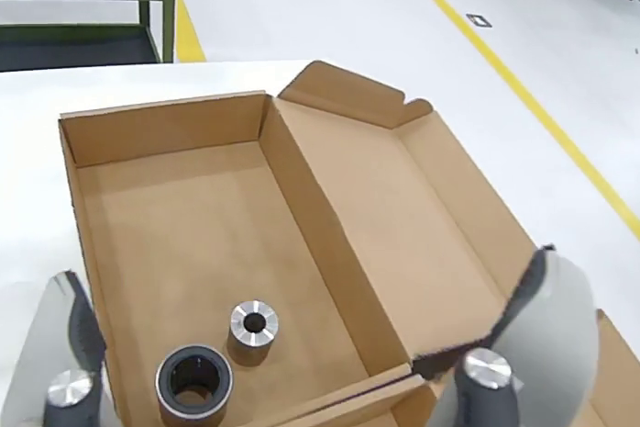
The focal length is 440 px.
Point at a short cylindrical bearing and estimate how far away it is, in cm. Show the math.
Position in the image: (195, 381)
Endpoints: (157, 392), (230, 392)
Apparent size = 230 - 157 = 73 px
Actual size ≈ 4.8 cm
Distance from the camera = focal length * actual size / apparent size = 440 * 4.8 / 73 = 28.9 cm
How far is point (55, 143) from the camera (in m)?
0.46
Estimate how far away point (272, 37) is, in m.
1.61
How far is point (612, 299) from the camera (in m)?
1.26
